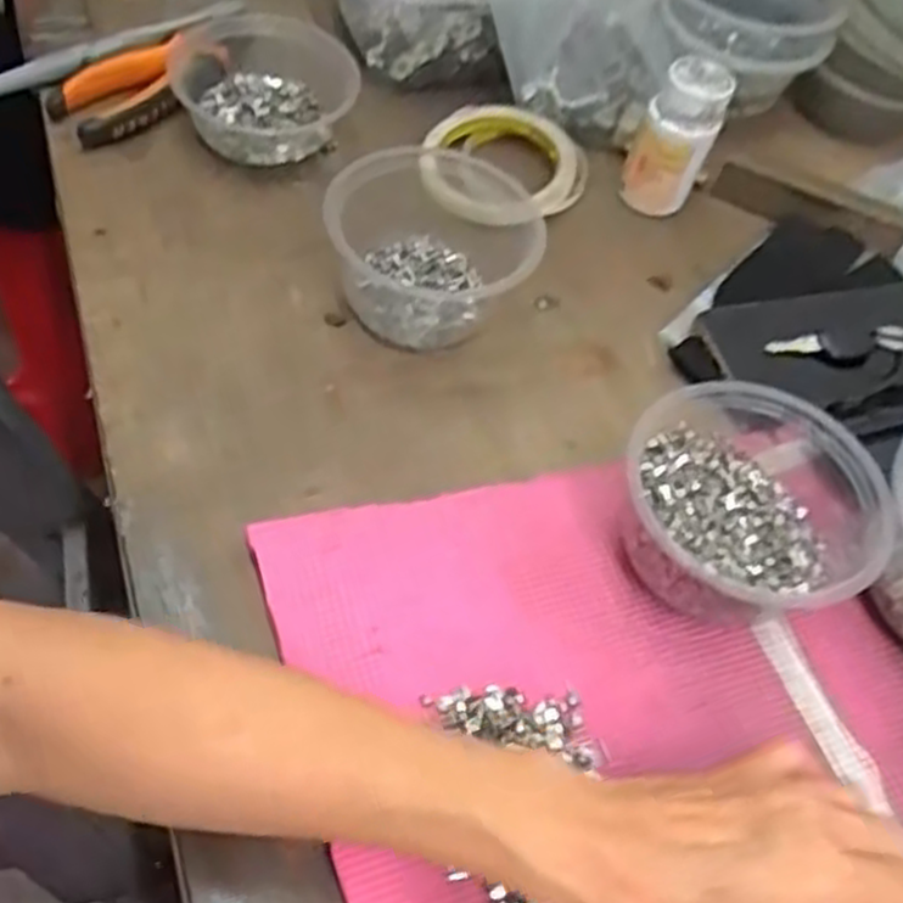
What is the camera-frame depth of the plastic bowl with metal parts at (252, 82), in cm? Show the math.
Edges: (170, 83), (360, 83)
Physical size across the line of sight ≈ 12.1 cm
Size in pixels = 360 − 170 = 190 px
Focal length ≈ 950 px
Depth = focal length × physical size / size in pixels = 950 × 12.1 / 190 = 60.5 cm
